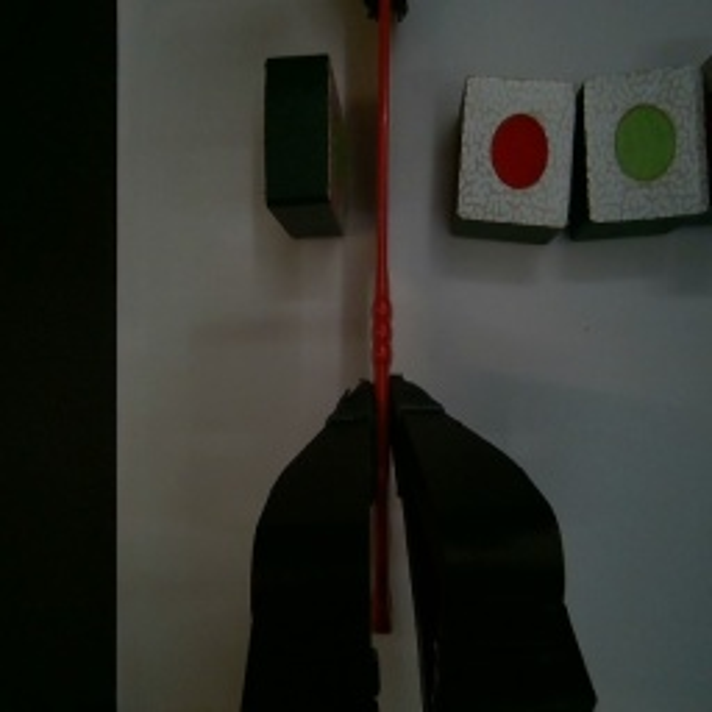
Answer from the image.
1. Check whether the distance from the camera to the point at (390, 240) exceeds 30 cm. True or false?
false
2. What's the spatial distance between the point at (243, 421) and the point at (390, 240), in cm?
Roughly 7.5 cm.
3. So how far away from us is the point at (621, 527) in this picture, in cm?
Roughly 15.2 cm from the viewpoint.
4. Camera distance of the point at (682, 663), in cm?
Close to 15.0 cm.
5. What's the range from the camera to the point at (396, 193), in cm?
Roughly 16.1 cm.
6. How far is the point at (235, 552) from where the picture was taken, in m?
About 0.166 m.
